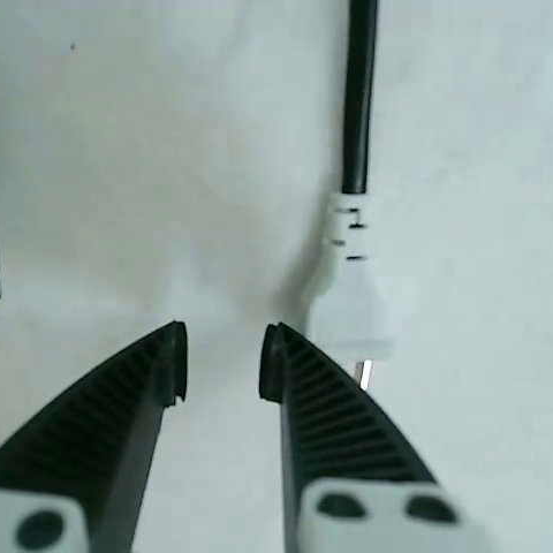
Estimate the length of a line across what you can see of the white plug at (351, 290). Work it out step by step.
True size ≈ 1.6 cm
Edge pixels: (308, 298), (376, 286)
Size in pixels = sqrt((376 - 308)^2 + (298 - 286)^2) = 69 px
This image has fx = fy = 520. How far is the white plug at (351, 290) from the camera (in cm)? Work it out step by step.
Depth = focal length * true size / size in pixels = 520 * 1.6 / 69 = 12.1 cm
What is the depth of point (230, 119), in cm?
10.7
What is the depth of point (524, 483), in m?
0.152
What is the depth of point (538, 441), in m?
0.145
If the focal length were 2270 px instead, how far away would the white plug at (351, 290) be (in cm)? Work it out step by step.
Depth = focal length * true size / size in pixels = 2270 * 1.6 / 69 = 52.6 cm
